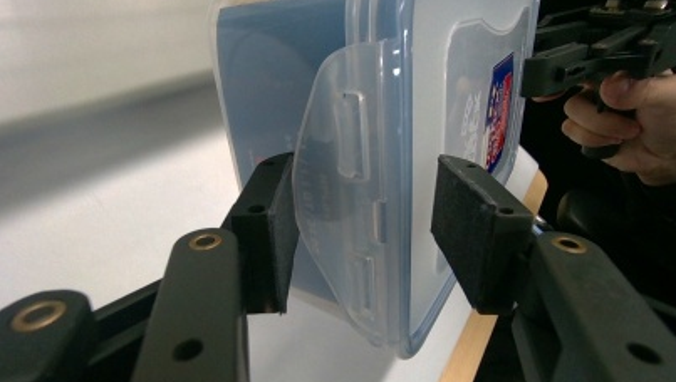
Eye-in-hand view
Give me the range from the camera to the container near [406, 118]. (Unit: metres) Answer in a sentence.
The camera sees the container near [406, 118] at a depth of 0.102 m.
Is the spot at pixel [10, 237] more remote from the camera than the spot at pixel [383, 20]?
Yes.
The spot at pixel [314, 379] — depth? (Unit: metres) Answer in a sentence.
The spot at pixel [314, 379] is at a depth of 0.195 m.
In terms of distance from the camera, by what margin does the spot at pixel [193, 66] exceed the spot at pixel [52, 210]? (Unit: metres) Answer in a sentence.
With the spot at pixel [52, 210] set to zero depth, the spot at pixel [193, 66] sits at 0.086 m.
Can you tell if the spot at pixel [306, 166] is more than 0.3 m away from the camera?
No.
